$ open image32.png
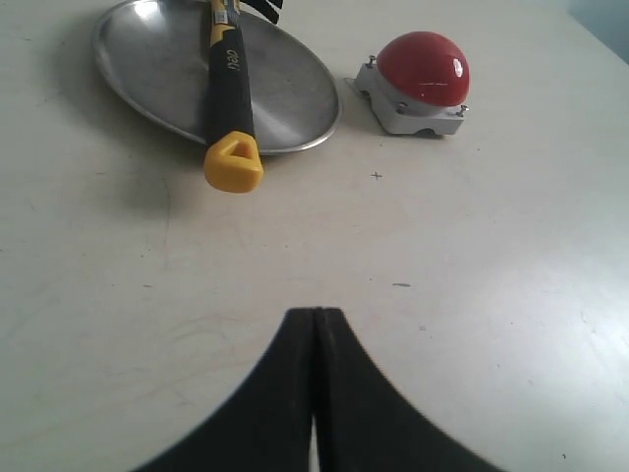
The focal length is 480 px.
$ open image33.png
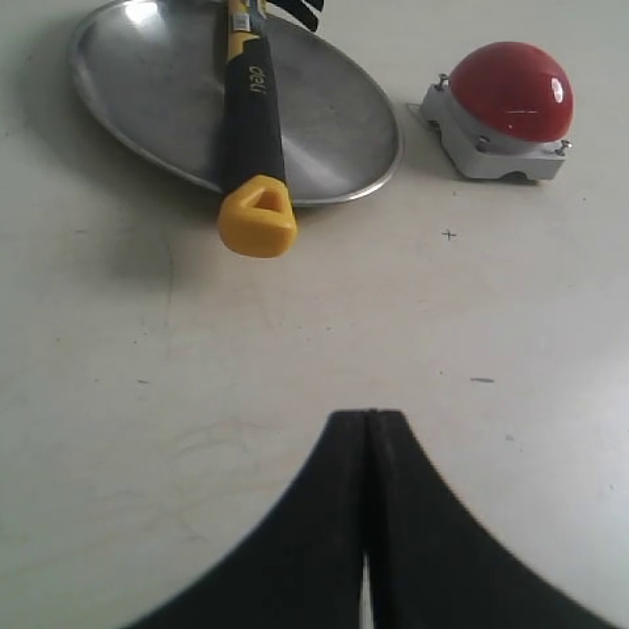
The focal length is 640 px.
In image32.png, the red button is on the right.
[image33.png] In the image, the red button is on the right.
